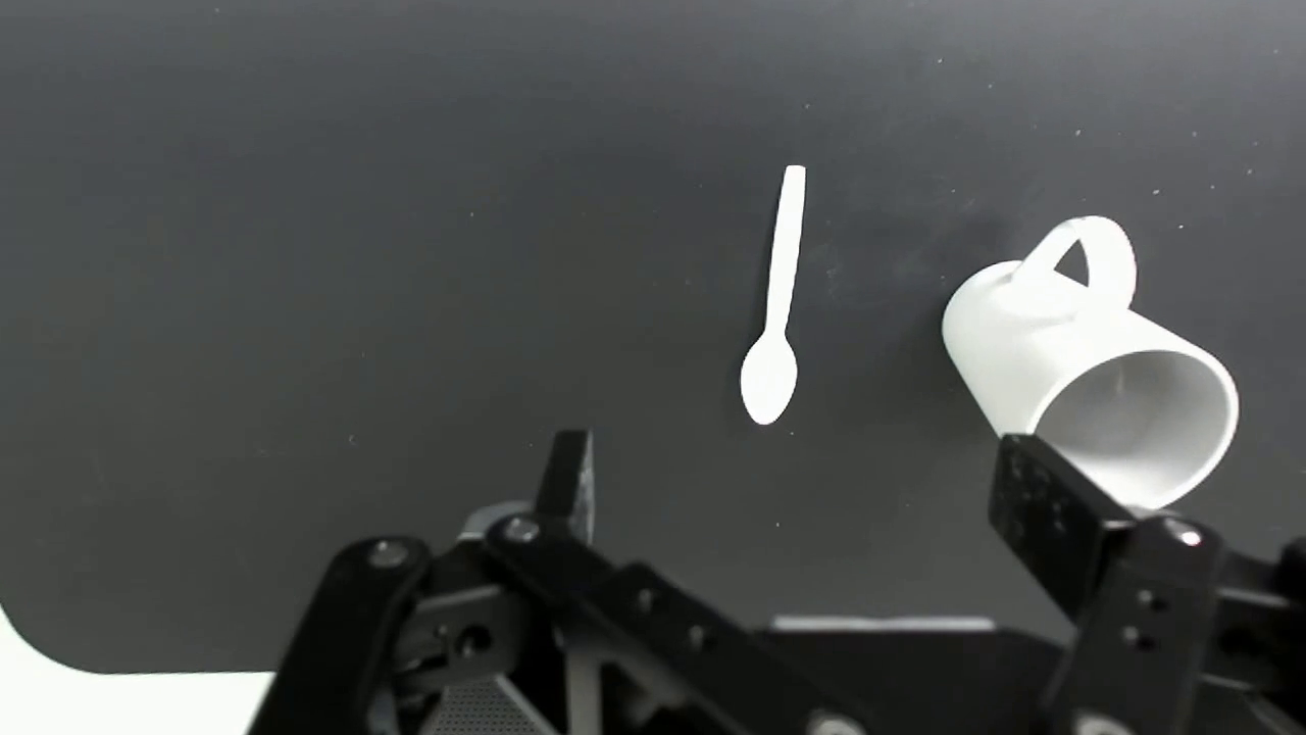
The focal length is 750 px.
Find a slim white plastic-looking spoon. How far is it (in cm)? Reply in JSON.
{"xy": [768, 374], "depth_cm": 43.5}
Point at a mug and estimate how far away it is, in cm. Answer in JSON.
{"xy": [1045, 345], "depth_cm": 31.9}
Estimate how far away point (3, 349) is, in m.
0.442
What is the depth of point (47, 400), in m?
0.457
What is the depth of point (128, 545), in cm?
50.9
